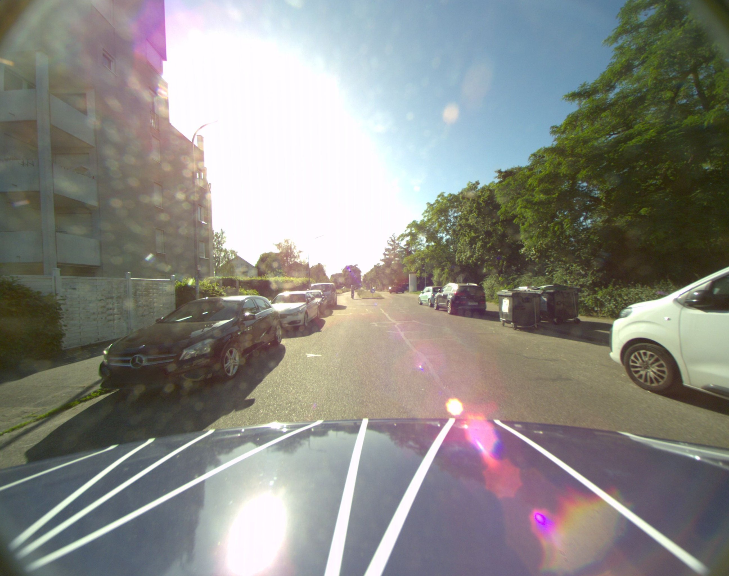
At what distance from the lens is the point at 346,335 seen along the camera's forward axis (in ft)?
28.7

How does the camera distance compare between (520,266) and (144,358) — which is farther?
(520,266)

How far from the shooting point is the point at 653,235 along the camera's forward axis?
7310 mm

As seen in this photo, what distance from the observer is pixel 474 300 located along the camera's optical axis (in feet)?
41.6

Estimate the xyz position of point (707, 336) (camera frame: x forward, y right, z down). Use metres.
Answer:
(2.92, 3.90, 0.52)

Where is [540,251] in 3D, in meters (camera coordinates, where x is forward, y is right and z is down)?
(13.01, 8.86, -1.97)

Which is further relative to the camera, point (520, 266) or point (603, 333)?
point (520, 266)

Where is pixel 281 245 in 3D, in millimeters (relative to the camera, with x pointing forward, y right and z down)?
(58716, -19350, -10424)

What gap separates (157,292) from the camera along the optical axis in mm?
9241

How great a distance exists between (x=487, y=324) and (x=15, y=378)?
1299 cm

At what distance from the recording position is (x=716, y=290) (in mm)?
2940

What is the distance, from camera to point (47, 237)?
9.84 meters

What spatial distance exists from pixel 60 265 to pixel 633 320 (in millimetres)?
17507

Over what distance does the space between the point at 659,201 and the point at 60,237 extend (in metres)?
21.5

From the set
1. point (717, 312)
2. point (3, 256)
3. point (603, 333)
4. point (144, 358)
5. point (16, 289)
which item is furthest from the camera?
point (3, 256)

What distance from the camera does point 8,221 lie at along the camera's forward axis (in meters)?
10.2

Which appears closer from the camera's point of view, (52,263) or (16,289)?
(16,289)

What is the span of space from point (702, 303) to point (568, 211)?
7.56 meters

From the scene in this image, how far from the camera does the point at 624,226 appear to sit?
31.2ft

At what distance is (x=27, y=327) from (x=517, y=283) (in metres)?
19.4

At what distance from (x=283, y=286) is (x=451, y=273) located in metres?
20.8

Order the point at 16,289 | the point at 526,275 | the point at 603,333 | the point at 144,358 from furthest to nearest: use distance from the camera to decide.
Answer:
the point at 526,275, the point at 603,333, the point at 16,289, the point at 144,358

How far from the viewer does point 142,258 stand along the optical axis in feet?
45.8
